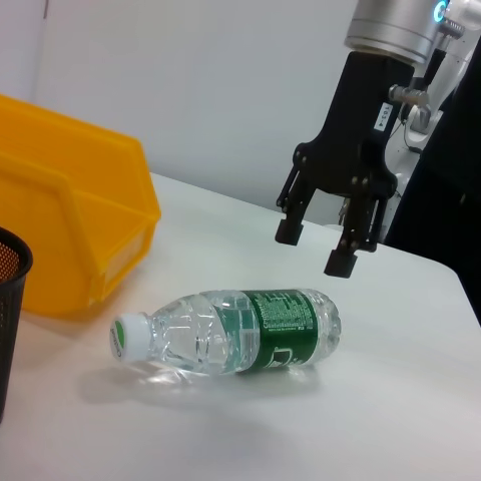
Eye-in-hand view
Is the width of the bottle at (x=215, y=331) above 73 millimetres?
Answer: nope
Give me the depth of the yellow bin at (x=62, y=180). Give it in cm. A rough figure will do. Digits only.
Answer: 40
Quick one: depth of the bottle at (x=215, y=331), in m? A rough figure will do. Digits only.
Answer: 0.42
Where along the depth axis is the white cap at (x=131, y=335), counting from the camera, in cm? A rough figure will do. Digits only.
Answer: 40
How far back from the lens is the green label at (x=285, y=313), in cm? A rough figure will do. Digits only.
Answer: 45
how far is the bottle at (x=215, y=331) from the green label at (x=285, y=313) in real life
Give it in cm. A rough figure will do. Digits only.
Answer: 6
